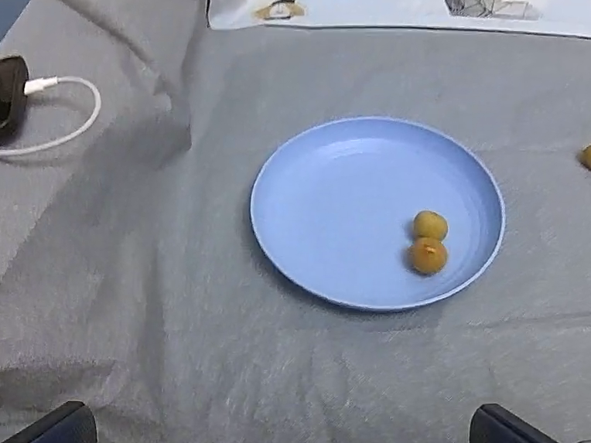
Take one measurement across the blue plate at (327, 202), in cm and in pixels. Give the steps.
Real size ~ 19.3 cm
Opposite edges: (249, 215), (504, 215)
Apparent size = 504 - 249 = 255 px
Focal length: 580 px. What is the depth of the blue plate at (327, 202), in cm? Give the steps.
Depth = focal length * real size / apparent size = 580 * 19.3 / 255 = 43.9 cm
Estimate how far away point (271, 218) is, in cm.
43.9
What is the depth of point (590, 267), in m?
0.40
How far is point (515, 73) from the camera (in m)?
0.55
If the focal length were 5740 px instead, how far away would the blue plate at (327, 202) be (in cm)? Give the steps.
Depth = focal length * real size / apparent size = 5740 * 19.3 / 255 = 434.4 cm
